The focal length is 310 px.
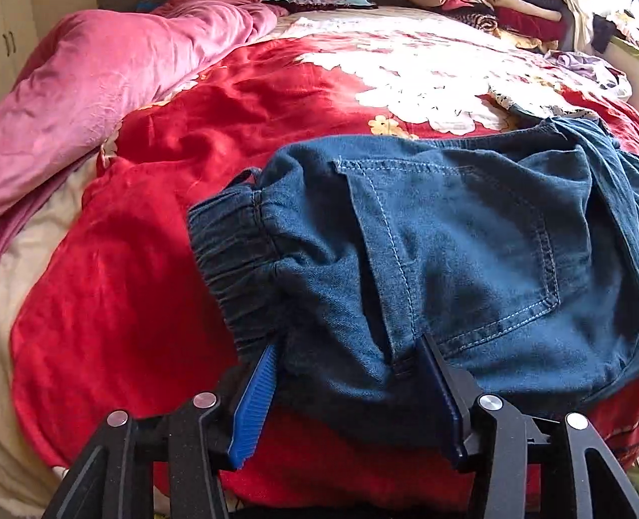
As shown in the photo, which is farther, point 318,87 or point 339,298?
point 318,87

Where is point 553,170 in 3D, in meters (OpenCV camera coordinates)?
(0.156, -0.062, 0.158)

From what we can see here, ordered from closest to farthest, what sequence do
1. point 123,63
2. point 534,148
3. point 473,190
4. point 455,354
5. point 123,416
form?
point 123,416
point 455,354
point 473,190
point 534,148
point 123,63

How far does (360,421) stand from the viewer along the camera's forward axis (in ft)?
0.358

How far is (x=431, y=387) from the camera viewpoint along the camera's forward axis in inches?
3.58

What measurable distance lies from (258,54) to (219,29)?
135mm

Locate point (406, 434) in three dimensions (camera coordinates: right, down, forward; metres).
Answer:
(0.034, 0.070, 0.105)

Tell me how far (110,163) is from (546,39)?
2.122 m

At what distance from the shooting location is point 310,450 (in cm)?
11.1

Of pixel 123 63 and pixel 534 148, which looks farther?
pixel 123 63

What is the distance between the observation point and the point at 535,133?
0.596 feet

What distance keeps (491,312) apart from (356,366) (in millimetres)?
65

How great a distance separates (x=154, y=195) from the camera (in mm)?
202

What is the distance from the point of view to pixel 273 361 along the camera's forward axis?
0.105 meters

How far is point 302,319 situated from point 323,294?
1.4cm

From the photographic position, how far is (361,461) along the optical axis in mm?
108

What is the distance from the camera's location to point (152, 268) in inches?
6.54

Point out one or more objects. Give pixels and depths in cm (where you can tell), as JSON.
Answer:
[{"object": "blue denim pants", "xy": [446, 249], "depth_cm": 13.4}, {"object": "red floral bedspread", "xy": [136, 259], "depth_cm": 17.1}, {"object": "pink duvet", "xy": [71, 114]}]
